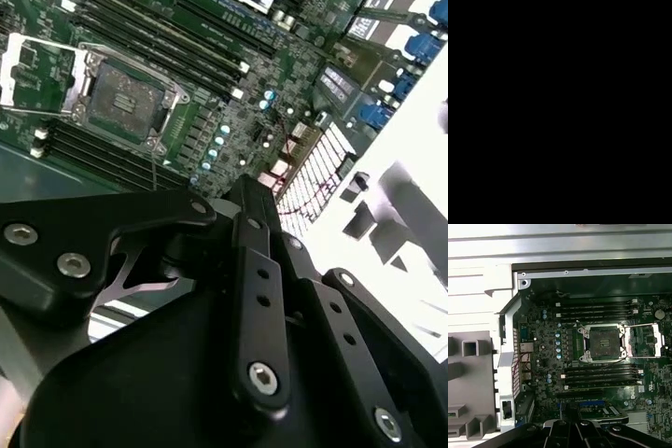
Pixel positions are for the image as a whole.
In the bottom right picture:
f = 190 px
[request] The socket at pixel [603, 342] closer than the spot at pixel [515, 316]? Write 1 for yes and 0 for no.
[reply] 0
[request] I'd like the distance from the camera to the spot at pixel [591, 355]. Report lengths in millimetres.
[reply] 359 mm
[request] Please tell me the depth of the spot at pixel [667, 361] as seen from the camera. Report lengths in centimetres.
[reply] 36.8 cm
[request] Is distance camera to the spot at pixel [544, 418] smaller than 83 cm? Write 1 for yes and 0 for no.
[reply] 1
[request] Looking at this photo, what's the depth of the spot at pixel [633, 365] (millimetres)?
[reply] 361 mm
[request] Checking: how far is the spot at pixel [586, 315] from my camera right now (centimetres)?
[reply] 36.5 cm
